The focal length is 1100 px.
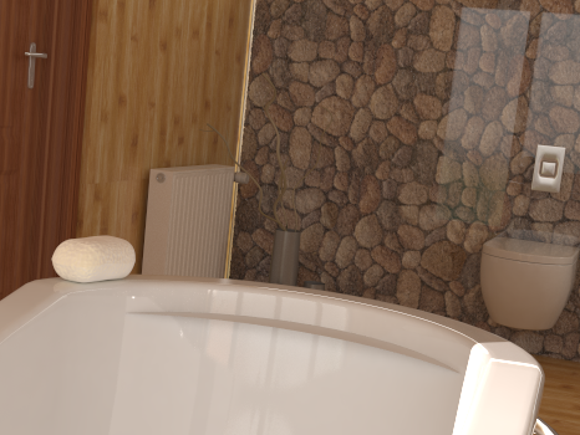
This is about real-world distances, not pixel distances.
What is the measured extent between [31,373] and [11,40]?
2171 millimetres

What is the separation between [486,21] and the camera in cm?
495

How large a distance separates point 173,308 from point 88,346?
0.18 meters

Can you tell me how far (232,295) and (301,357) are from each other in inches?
6.7

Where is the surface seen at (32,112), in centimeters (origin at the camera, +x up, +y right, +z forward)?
(37, -90, 385)

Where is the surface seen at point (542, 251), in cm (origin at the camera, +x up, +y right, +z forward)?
(-14, 103, 459)

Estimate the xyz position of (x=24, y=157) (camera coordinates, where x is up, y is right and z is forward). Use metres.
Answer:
(0.21, -0.93, 3.83)

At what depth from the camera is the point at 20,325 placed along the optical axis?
1713 millimetres

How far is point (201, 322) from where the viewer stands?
201 cm

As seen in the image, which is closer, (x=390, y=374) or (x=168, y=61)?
(x=390, y=374)

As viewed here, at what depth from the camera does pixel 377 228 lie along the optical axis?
517 centimetres

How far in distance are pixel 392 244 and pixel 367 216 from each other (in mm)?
172

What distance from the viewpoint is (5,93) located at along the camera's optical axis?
3.68 meters

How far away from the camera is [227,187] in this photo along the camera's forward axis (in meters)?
4.95

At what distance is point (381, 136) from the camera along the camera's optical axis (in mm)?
5134

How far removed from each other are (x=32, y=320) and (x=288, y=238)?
3.16 meters

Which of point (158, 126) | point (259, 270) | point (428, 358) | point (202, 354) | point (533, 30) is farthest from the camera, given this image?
point (259, 270)

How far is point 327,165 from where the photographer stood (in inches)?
206

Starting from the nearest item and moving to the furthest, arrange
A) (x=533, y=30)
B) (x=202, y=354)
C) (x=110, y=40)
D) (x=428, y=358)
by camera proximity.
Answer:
1. (x=428, y=358)
2. (x=202, y=354)
3. (x=110, y=40)
4. (x=533, y=30)

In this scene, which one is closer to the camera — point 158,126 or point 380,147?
point 158,126

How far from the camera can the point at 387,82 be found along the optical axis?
5.10m

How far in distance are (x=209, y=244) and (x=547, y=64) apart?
165 cm

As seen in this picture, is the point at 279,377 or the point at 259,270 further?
the point at 259,270
